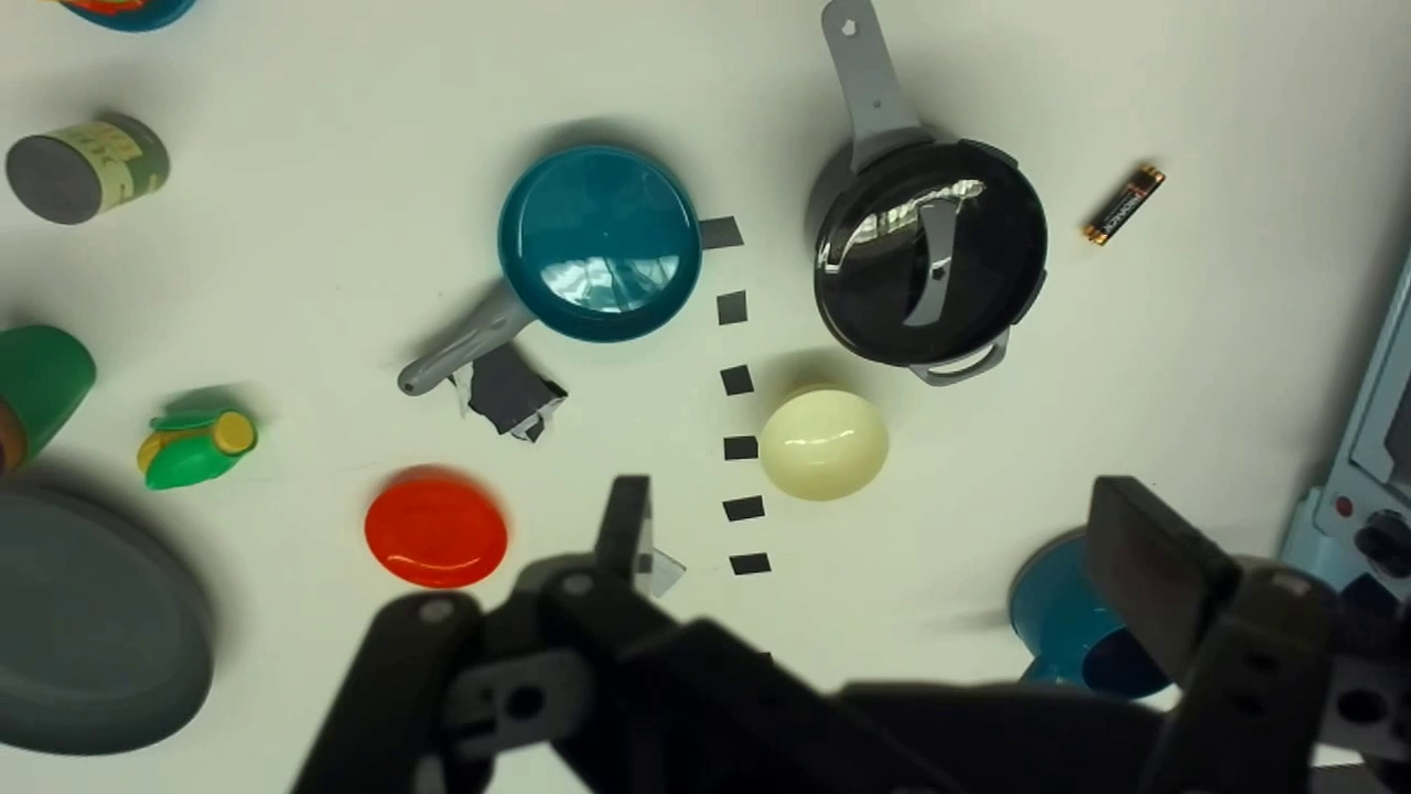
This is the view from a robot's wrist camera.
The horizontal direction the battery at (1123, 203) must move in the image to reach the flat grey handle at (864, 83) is left.
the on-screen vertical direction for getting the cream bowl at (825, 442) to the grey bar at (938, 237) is up
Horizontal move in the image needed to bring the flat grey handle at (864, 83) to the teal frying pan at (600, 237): left.
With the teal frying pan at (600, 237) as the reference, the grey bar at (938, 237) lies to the right in the picture.
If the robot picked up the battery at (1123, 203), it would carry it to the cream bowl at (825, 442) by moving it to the left in the frame.
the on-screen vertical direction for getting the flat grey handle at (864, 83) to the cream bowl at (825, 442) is down
